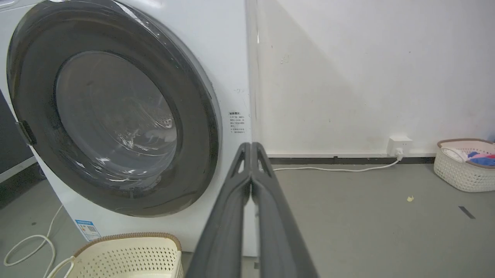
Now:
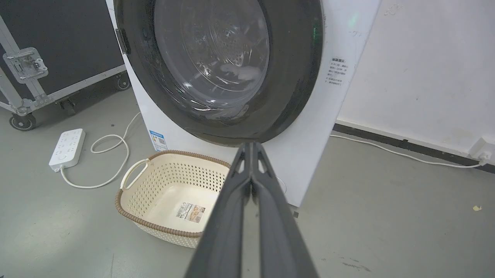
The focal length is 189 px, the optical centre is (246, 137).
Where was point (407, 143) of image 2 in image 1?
[338, 159]
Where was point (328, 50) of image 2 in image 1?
[223, 107]
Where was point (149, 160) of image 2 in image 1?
[74, 257]
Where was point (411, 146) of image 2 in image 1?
[342, 160]
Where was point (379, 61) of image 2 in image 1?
[289, 99]
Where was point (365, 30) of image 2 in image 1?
[246, 87]
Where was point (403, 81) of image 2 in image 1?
[313, 110]
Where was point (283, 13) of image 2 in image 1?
[173, 86]
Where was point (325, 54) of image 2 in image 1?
[222, 111]
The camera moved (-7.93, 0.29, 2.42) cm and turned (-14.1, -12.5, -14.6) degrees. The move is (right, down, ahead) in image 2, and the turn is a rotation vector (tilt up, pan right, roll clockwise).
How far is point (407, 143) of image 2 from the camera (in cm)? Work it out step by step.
Match in image 1: (338, 159)
Lens distortion: too large to triangulate
Estimated depth ≈ 86.3 cm
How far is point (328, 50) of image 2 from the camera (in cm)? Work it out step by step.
Match in image 1: (223, 107)
Lens distortion: small
Without the rotation = (223, 107) rotated by (14.1, 12.5, 14.6) degrees = (279, 57)
Parallax in x = 279 - 328 = -49 px
Pixels from centre = 279 - 246 = 33 px
Depth = (focal length * move right - pixels from centre * move ahead) / parallax = (189 * (-7.93) - 33 * 2.42) / (-49) = (-1498.77 - 79.86) / (-49) = -1578.63 / (-49) = 32.2 cm
